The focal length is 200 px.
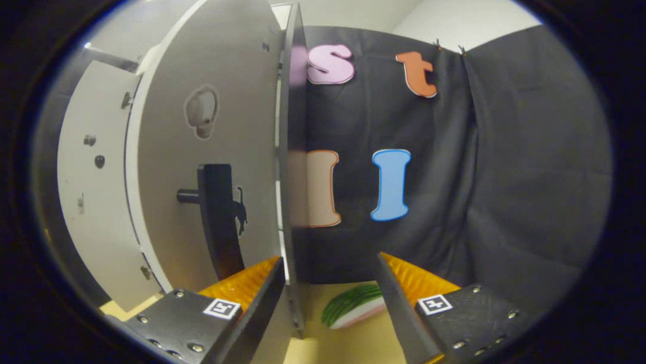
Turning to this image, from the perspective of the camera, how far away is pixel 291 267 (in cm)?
33.6

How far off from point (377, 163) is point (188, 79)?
67.4 centimetres

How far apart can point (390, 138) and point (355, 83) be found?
0.283m

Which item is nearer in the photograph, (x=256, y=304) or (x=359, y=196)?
(x=256, y=304)

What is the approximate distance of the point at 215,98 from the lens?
0.146 metres

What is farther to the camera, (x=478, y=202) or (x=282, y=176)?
(x=478, y=202)

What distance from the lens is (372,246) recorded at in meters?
0.747

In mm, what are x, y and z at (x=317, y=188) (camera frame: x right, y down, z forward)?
(-19, 26, 691)

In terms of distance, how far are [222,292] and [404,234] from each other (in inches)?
31.55

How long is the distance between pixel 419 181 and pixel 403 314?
0.748 metres

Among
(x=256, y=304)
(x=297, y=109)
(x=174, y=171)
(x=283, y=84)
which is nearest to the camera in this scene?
(x=256, y=304)

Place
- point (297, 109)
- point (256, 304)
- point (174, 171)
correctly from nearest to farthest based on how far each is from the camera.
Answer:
point (256, 304) → point (174, 171) → point (297, 109)

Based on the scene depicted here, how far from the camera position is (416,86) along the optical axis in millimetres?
672

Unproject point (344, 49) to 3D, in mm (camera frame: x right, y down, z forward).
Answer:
(91, -645, 640)

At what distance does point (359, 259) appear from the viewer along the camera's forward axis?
753 millimetres

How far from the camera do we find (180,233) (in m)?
0.107

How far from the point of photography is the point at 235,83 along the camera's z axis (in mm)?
173

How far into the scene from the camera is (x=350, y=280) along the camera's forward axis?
769mm

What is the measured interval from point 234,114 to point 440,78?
0.945m

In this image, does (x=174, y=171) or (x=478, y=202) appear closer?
(x=174, y=171)

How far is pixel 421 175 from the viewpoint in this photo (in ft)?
2.360

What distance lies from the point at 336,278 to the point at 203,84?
34.55 inches

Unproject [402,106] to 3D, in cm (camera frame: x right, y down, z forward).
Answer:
(32.2, -34.6, 68.0)
